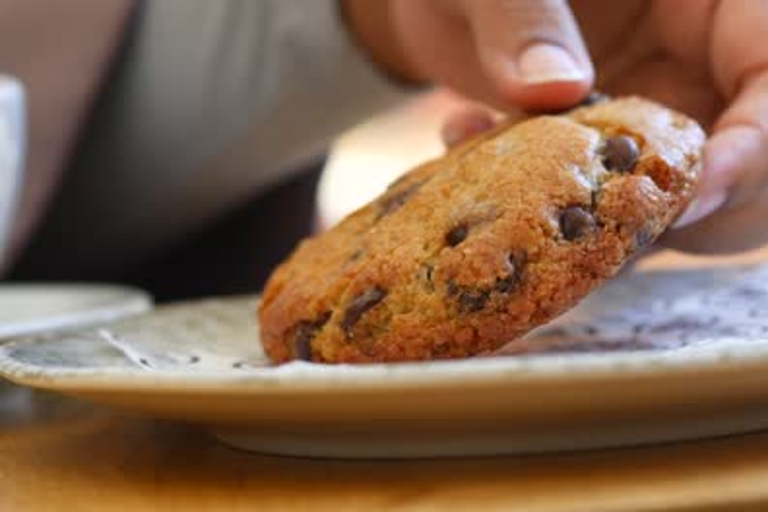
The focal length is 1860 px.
the cookie at pixel (485, 237) tip-to-tip length: 82 mm.
